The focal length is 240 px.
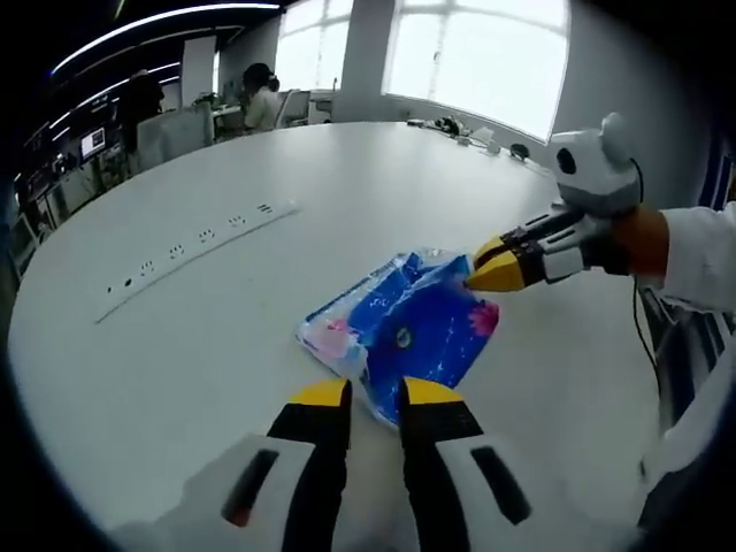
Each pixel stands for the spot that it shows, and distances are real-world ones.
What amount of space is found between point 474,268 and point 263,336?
0.176m

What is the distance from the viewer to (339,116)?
8.055ft

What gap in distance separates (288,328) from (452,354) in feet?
0.390

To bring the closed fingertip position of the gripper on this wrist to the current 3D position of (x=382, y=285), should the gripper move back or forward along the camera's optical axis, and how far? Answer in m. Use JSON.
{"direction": "forward", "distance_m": 0.075}

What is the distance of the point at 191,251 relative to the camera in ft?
0.679

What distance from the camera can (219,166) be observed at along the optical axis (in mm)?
409

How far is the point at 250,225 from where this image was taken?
0.251 metres

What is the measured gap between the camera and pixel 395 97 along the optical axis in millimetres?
2008

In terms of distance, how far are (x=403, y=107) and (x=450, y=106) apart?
502mm

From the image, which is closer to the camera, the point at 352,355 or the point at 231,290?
the point at 352,355

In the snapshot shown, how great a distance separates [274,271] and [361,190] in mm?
206

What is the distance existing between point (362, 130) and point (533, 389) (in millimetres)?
929

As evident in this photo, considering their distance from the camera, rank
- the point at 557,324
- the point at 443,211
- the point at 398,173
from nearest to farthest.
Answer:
1. the point at 557,324
2. the point at 443,211
3. the point at 398,173

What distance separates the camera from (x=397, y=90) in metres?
2.003

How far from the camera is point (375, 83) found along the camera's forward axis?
2.022 meters

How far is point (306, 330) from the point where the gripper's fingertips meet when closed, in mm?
57

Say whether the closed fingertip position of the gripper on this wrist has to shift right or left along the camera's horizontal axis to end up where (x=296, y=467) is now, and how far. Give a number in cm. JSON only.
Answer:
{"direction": "left", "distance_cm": 2.0}

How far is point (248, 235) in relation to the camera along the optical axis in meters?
0.239

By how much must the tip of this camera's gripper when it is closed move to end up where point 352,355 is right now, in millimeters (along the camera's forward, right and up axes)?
(3, -10, 6)

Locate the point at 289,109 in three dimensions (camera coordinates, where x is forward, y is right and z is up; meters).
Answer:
(2.158, -0.983, 1.863)

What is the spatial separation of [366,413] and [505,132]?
7.412 feet

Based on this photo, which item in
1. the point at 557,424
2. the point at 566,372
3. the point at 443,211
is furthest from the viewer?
the point at 443,211

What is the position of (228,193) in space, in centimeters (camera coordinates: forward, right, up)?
(30.9, -22.8, 12.4)

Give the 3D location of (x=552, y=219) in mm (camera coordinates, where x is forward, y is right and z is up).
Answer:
(169, 156, 49)

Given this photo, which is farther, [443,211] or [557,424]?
[443,211]

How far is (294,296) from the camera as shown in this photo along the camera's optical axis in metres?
0.187
